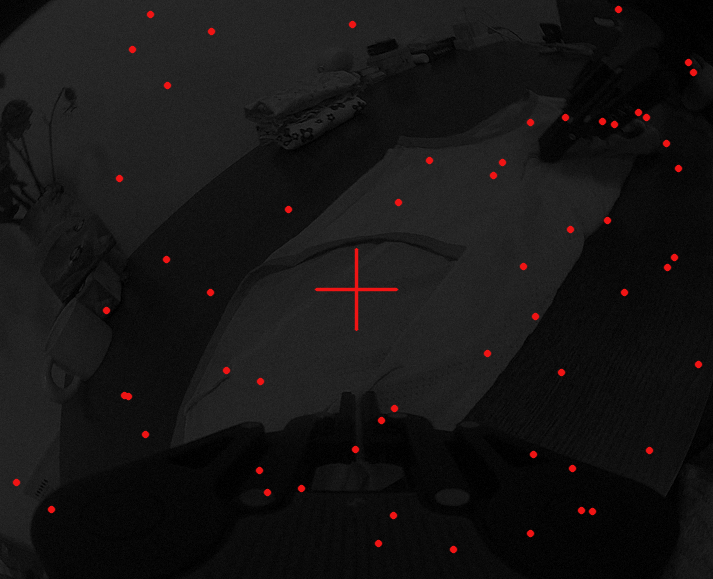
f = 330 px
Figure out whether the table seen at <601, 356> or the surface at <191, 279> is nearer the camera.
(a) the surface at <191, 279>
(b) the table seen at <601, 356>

b

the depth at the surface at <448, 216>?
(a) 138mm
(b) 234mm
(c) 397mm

b

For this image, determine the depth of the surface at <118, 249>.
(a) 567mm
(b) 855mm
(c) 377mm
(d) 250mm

a

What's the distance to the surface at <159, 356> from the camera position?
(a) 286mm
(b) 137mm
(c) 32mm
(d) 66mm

a

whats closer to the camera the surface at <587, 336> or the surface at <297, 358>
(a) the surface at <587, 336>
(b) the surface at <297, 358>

a

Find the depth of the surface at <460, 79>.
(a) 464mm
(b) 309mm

a

